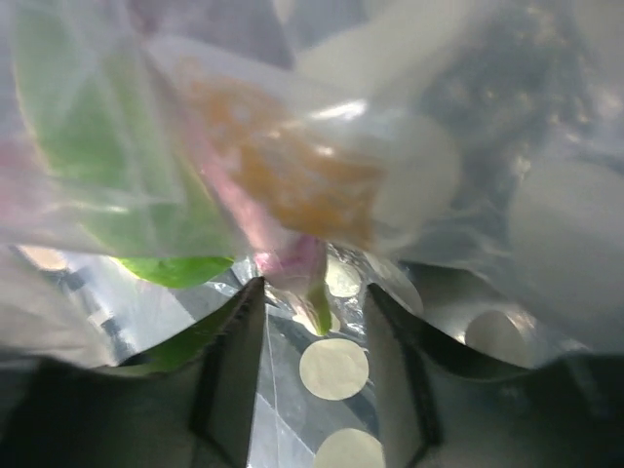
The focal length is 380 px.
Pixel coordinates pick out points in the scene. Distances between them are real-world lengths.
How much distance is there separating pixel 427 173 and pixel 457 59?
0.032m

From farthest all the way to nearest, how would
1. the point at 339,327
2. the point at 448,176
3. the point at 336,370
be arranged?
1. the point at 336,370
2. the point at 339,327
3. the point at 448,176

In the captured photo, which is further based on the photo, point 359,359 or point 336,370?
point 336,370

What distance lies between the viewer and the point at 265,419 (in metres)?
0.385

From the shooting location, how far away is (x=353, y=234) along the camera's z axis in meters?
0.134

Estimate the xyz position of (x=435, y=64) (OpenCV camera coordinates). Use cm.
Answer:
(3.2, -4.6, 10.1)

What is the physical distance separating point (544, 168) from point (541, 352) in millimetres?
68

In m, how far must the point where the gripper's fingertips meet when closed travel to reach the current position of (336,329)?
0.065

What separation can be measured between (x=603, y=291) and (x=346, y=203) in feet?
0.250

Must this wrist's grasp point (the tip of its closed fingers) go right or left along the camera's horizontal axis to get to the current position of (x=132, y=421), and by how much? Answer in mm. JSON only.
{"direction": "left", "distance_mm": 22}

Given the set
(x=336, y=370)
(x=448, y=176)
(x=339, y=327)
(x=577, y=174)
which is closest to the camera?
(x=577, y=174)

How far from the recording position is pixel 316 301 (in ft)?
0.516

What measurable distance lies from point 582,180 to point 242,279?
0.197 m

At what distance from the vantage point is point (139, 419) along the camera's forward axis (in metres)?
0.051

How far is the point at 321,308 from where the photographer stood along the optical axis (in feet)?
0.527

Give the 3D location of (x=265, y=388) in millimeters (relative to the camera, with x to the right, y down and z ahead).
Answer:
(-44, 131, 331)

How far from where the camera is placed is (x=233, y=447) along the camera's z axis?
0.092 metres

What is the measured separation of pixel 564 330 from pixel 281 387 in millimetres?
233

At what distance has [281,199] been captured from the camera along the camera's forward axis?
4.86 inches

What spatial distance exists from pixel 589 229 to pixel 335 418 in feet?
0.737

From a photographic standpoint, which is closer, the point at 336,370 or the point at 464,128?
the point at 464,128

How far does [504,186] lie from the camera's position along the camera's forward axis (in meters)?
0.107

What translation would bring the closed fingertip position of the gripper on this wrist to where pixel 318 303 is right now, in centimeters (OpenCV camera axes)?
(0.3, 0.8, 0.9)

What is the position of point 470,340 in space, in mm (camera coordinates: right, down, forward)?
(60, 40, 147)

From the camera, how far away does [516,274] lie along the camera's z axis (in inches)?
4.69

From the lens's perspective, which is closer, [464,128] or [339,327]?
[464,128]

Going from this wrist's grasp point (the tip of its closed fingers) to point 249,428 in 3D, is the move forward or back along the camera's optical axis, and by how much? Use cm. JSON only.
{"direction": "back", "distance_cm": 3.4}
